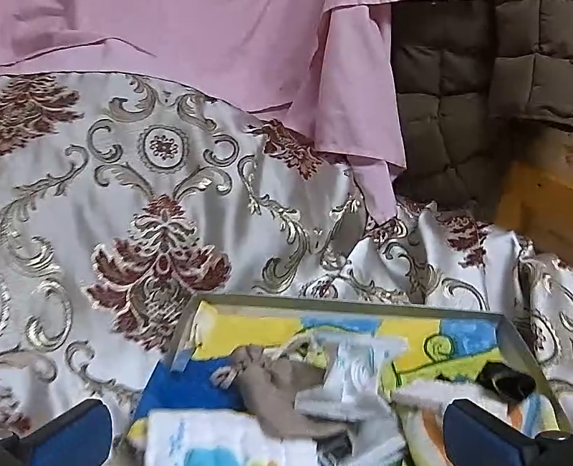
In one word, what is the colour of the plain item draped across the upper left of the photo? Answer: Pink
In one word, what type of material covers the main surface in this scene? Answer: Fabric
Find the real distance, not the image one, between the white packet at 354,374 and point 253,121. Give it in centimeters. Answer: roughly 45.5 cm
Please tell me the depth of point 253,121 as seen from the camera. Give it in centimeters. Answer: roughly 74.9 cm
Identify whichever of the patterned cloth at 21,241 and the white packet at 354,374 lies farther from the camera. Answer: the patterned cloth
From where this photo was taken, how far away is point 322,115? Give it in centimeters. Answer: roughly 81.5 cm
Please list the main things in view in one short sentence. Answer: A painted tray holding assorted items, a patterned cloth, a pink cloth and a dark quilted item are in view.
